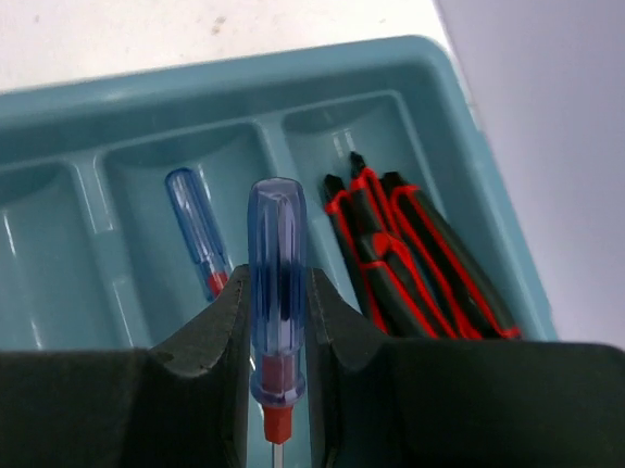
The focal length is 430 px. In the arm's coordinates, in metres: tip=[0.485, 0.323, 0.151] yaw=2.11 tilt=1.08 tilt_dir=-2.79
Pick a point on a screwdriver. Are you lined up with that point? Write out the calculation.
Screwdriver: pixel (275, 201)
Spot straight below the gripper: (276, 277)
Gap right in the image ≈ -0.008 m
Gap up in the image ≈ 0.022 m
Image right, in the arm's axes = (cos(yaw), sin(yaw)) = (cos(2.11), sin(2.11)) = (-0.513, 0.858)
Image up, in the arm's axes = (-sin(yaw), cos(yaw)) = (-0.858, -0.513)
Move = gap right * image right + gap up * image up = -0.008 * (-0.513, 0.858) + 0.022 * (-0.858, -0.513) = (-0.015, -0.018) m
New position = tip + move = (0.485, 0.323) + (-0.015, -0.018) = (0.470, 0.305) m
Length of the move = sqrt((-0.015)^2 + (-0.018)^2) = 0.023 m
Lined up (within 0.02 m)? 0.023 >= 0.02, so no
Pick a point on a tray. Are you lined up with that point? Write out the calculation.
Tray: pixel (58, 251)
Spot straight below the gripper: (276, 277)
Gap right in the image ≈ -0.092 m
Gap up in the image ≈ 0.024 m
Image right, in the arm's axes = (cos(yaw), sin(yaw)) = (cos(2.11), sin(2.11)) = (-0.513, 0.858)
Image up, in the arm's axes = (-sin(yaw), cos(yaw)) = (-0.858, -0.513)
Move = gap right * image right + gap up * image up = -0.092 * (-0.513, 0.858) + 0.024 * (-0.858, -0.513) = (0.027, -0.091) m
New position = tip + move = (0.485, 0.323) + (0.027, -0.091) = (0.512, 0.232) m
Length of the move = sqrt(0.027^2 + (-0.091)^2) = 0.095 m
Lined up (within 0.02 m)? 0.095 >= 0.02, so no
